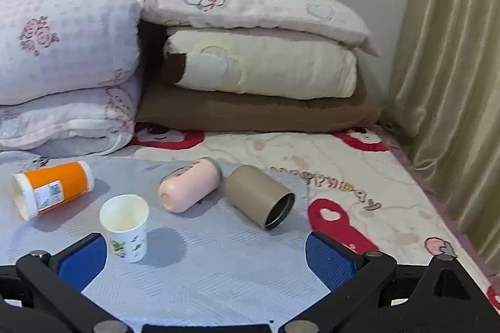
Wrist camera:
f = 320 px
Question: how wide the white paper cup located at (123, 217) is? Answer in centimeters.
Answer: Something like 5.6 cm.

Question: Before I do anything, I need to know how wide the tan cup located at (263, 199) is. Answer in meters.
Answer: I'd estimate 0.074 m.

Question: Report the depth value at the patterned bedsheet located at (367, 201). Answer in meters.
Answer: 0.634 m, roughly.

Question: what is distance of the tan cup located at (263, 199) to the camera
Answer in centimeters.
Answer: 49.6 cm.

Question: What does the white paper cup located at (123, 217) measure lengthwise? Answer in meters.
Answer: around 0.091 m

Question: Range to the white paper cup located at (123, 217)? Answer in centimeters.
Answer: Roughly 42.3 cm.

